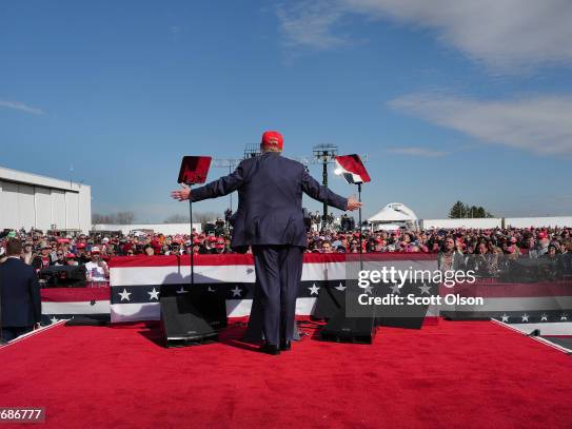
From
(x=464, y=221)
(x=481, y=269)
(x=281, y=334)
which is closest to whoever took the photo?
(x=281, y=334)

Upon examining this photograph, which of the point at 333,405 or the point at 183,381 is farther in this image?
the point at 183,381

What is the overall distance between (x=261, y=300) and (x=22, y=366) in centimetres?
206

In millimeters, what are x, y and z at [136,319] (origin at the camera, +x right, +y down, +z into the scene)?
(-1975, 1392, 6331)

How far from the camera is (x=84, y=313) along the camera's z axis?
8003mm

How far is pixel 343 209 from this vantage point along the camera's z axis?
5033 millimetres

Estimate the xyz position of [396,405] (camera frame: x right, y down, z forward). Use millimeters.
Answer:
(677, 1167, 2929)

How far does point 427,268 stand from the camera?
6.47 meters

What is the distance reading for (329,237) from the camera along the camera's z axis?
71.1ft

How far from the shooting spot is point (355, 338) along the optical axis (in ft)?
15.6

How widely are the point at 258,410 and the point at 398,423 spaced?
32.2 inches

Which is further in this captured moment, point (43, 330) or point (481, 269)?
point (481, 269)

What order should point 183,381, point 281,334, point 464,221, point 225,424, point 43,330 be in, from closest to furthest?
point 225,424 → point 183,381 → point 281,334 → point 43,330 → point 464,221

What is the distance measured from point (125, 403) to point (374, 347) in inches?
94.8

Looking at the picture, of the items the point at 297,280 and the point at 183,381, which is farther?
the point at 297,280

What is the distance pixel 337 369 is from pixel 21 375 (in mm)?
2410

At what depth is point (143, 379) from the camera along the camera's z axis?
11.6 feet

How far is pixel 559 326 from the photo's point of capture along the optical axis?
24.7 feet

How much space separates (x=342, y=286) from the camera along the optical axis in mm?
6529

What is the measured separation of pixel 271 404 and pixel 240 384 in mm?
472

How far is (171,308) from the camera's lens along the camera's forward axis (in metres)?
4.93

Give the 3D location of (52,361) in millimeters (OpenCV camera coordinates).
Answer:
(-2002, 1254, 4108)

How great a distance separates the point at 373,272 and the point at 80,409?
14.1 feet
